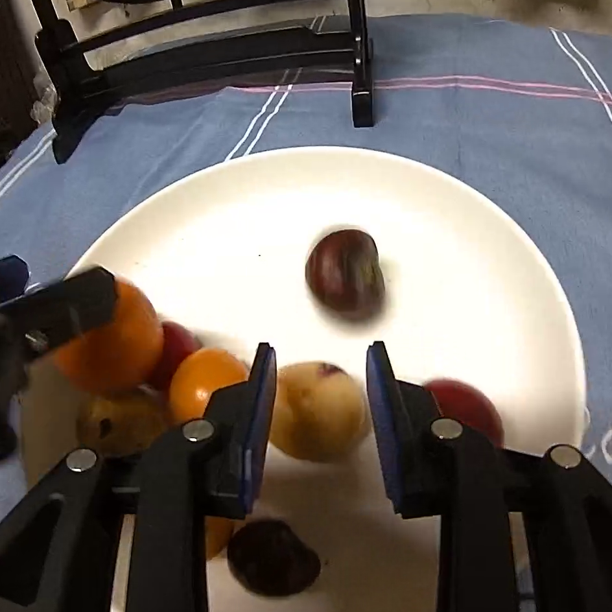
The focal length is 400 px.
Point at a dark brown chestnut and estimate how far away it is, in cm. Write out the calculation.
Position in the image: (345, 272)
Endpoints: (308, 286), (381, 269)
Size in pixels = √((381 - 308)² + (286 - 269)²) = 75 px
Physical size ≈ 3.3 cm
Depth = focal length · physical size / size in pixels = 400 · 3.3 / 75 = 17.6 cm
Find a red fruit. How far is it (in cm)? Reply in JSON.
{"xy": [465, 408], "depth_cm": 11.4}
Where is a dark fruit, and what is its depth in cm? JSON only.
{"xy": [272, 555], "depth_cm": 10.2}
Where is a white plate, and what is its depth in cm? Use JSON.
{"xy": [212, 246], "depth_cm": 22.4}
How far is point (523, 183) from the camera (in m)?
0.23
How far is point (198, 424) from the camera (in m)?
0.08
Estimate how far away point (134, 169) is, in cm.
30.3
